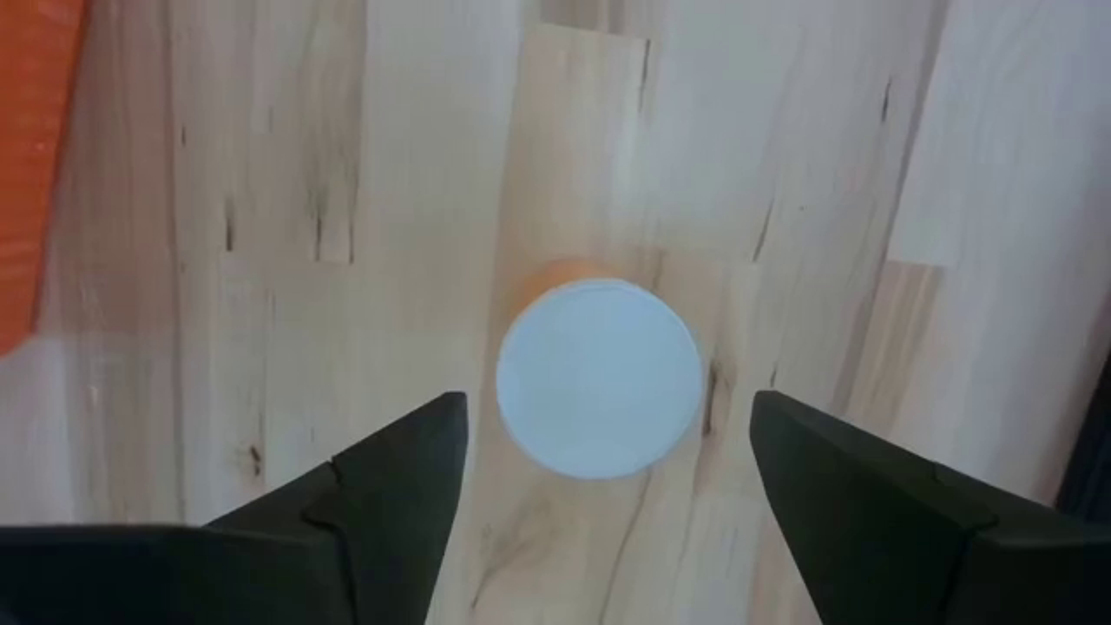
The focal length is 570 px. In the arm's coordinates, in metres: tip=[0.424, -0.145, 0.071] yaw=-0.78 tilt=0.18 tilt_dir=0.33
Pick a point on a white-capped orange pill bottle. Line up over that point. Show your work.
White-capped orange pill bottle: pixel (598, 377)
Where the gripper would land: (601, 390)
Error right in the image ~ -0.001 m
Error up in the image ~ 0.004 m
Image right, in the arm's axes = (cos(yaw), sin(yaw)) = (cos(-0.78), sin(-0.78)) = (0.711, -0.703)
Image up, in the arm's axes = (-sin(yaw), cos(yaw)) = (0.703, 0.711)
Move = error right * image right + error up * image up = -0.001 * (0.711, -0.703) + 0.004 * (0.703, 0.711) = (0.002, 0.004) m
Goal = tip + move = (0.424, -0.145) + (0.002, 0.004) = (0.426, -0.141) m
Distance to move = sqrt(0.002**2 + 0.004**2) = 0.004 m
Lined up already (within 0.02 m)? 0.004 < 0.02, so yes
